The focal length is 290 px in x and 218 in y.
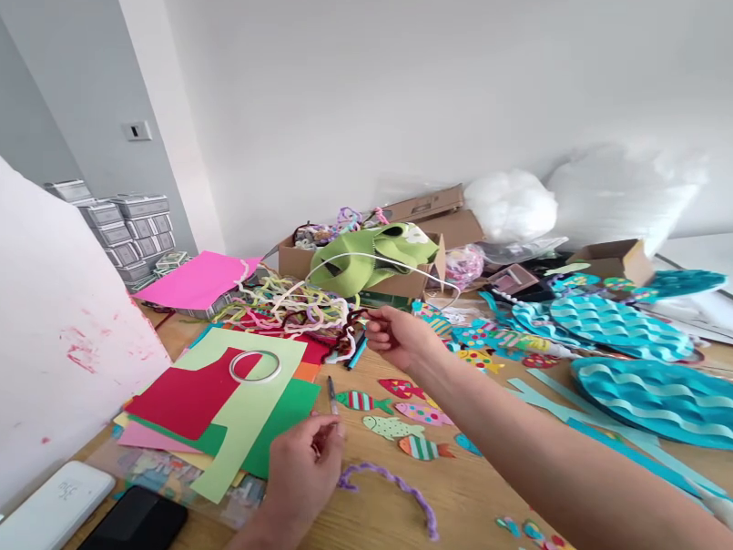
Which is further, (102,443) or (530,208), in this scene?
(530,208)

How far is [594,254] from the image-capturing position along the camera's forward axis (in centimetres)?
89.2

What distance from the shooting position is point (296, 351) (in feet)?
1.586

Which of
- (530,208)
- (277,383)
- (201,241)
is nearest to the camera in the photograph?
(277,383)

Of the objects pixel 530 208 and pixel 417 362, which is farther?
pixel 530 208

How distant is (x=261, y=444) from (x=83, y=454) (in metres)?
0.236

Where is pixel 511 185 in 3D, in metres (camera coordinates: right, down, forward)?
(0.370, -0.318, 0.928)

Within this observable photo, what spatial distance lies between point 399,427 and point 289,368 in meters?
0.185

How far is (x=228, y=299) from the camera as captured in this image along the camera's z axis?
0.588 meters

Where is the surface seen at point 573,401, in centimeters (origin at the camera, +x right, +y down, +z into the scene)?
(29.0, 24.8, 50.7)

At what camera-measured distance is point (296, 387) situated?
416 mm

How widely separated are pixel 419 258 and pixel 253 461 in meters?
0.473

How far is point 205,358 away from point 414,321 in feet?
1.230

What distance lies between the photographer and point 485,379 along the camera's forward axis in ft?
1.001

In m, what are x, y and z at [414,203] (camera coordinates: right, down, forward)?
(0.144, -0.312, 1.040)

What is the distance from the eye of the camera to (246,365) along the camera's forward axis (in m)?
0.445

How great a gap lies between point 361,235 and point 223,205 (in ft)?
3.468

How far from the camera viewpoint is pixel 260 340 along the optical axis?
0.508m

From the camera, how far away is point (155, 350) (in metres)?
0.382

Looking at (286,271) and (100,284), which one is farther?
(286,271)

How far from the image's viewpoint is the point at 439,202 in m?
0.962

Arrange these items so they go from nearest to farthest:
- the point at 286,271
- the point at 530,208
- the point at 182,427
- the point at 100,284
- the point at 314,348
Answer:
1. the point at 100,284
2. the point at 182,427
3. the point at 314,348
4. the point at 286,271
5. the point at 530,208

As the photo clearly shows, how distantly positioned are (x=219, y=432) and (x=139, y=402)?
0.495 ft
